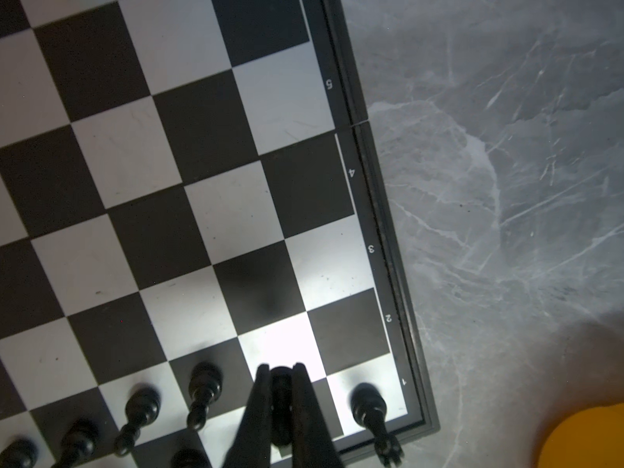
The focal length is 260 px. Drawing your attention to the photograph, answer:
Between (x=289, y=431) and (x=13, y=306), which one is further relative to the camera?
(x=13, y=306)

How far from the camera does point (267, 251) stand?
12.3cm

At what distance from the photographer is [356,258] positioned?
0.131 meters

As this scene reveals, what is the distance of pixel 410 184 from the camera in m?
0.152

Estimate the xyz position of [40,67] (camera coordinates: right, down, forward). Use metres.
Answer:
(-0.111, -0.064, 0.094)

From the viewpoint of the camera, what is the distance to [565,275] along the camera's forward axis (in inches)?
7.06

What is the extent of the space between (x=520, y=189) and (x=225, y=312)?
0.175 meters

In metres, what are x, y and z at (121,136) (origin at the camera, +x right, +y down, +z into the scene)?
(-0.082, -0.039, 0.103)

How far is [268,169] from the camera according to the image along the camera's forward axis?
0.117 metres

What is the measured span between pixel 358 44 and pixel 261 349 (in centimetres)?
15.2

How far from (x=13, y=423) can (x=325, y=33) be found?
0.226 meters

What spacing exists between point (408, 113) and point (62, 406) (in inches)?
8.84

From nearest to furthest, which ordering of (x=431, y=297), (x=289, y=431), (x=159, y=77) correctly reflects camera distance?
(x=289, y=431), (x=159, y=77), (x=431, y=297)

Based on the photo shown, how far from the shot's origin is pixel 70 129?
0.325 feet

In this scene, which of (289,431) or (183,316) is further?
(183,316)

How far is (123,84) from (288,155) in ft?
0.244

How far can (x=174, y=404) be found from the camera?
0.127m

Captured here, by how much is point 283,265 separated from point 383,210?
5.3 cm

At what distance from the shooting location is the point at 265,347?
0.130 meters

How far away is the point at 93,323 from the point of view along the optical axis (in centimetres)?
11.3

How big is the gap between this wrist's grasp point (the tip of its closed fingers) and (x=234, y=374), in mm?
48

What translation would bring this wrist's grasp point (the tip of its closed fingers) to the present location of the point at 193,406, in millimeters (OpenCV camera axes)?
(-41, 22, 17)

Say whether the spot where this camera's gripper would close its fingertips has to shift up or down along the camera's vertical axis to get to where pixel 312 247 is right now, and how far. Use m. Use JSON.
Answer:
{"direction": "up", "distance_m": 0.043}

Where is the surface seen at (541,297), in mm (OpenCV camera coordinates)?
(139, 36, 179)

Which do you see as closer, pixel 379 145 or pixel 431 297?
pixel 379 145

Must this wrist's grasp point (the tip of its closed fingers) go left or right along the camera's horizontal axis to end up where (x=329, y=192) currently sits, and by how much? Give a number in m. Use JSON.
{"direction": "right", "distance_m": 0.019}

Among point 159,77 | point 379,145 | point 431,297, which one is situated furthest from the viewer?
point 431,297
